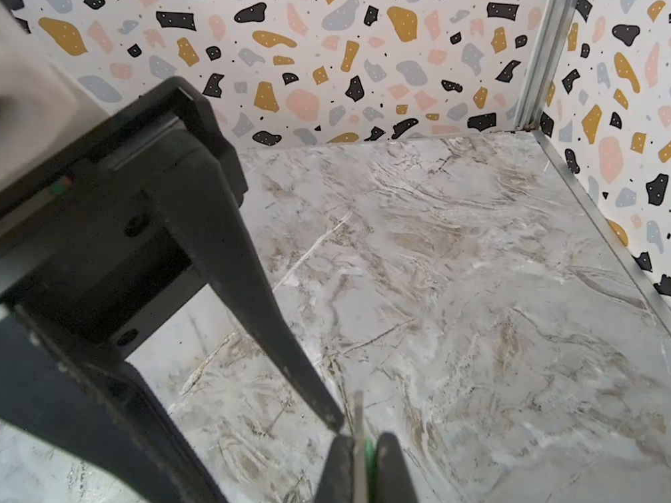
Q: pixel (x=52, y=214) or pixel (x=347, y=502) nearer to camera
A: pixel (x=347, y=502)
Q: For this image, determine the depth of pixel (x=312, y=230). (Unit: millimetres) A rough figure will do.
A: 609
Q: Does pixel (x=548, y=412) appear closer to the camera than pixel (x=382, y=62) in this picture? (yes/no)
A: yes
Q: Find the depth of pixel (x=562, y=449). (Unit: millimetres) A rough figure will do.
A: 430
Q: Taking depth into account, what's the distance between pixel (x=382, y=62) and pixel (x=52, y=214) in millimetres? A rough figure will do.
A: 682
